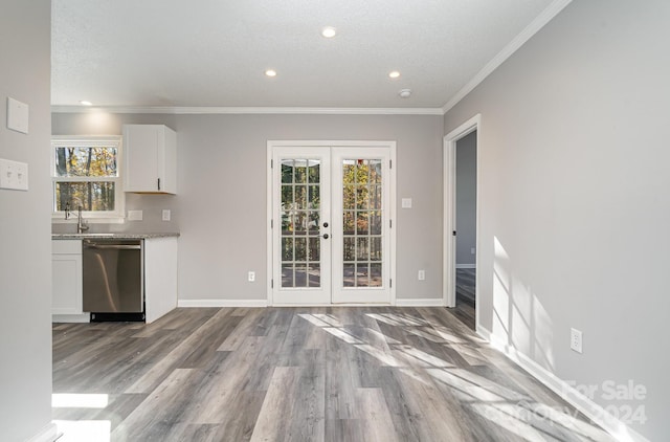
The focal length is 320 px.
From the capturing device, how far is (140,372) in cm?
226

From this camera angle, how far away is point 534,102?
7.41ft

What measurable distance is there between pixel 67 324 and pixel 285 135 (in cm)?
310

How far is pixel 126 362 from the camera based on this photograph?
242cm

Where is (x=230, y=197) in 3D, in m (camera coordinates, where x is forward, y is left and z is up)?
(3.99, 1.29, 0.29)

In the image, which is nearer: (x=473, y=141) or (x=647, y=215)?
(x=647, y=215)

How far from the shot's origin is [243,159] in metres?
3.99

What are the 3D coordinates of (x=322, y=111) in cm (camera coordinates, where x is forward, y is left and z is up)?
(397, 15, 135)

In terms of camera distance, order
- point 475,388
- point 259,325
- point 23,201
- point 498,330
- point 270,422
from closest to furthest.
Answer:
1. point 23,201
2. point 270,422
3. point 475,388
4. point 498,330
5. point 259,325

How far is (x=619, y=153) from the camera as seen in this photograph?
1.60m

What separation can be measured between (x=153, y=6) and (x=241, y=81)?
114cm

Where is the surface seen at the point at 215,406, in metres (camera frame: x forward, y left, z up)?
(1.83, 0.68, -1.06)

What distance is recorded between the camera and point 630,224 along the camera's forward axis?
155 cm

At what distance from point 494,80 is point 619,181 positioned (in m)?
1.57

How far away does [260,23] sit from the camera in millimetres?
2242

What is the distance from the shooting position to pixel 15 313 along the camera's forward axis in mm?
1361

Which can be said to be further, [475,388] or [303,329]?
[303,329]

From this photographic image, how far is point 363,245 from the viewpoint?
159 inches

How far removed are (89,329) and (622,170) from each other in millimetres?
4370

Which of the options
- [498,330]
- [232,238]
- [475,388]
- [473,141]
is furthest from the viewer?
[473,141]

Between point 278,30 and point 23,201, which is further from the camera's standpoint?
point 278,30

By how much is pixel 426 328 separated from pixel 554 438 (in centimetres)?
161

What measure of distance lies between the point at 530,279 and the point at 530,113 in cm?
118
